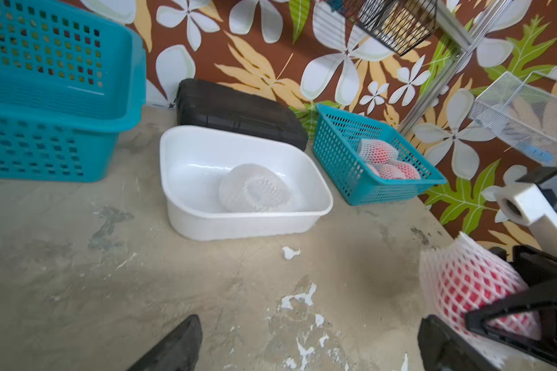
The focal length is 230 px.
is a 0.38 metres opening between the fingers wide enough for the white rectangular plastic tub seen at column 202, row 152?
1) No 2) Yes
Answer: 2) Yes
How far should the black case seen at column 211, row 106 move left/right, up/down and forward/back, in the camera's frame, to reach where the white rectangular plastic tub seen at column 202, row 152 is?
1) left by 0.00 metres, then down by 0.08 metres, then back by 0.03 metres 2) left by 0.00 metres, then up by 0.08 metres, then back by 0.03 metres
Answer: 1) left by 0.00 metres, then down by 0.08 metres, then back by 0.03 metres
